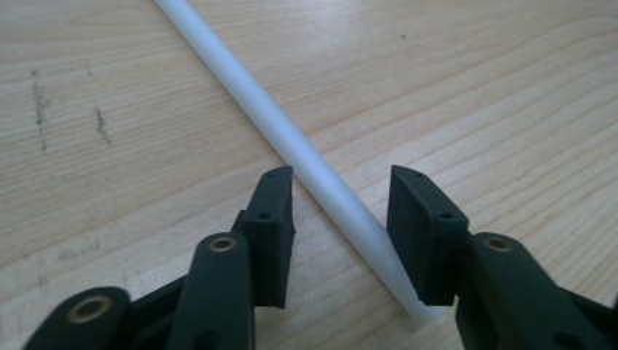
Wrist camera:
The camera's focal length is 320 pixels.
Which is the far one, the spot at (x=526, y=98) or the white rod at pixel (x=306, y=159)?
Answer:
The spot at (x=526, y=98).
Please report the distance between the lens and the spot at (x=86, y=204).
Answer:
4.7 inches.
Does the spot at (x=242, y=50) appear closer to the camera than the spot at (x=76, y=164) in this picture? Answer yes or no.
Answer:
No.
Length of the straight line joining the spot at (x=242, y=50) and the white rod at pixel (x=306, y=159)?
Answer:
2.8 inches.
What distance separates the spot at (x=258, y=266) from the camera?
Answer:
2.9 inches.
Can you tell how far the spot at (x=602, y=236) is from the camera?
Answer:
5.2 inches.
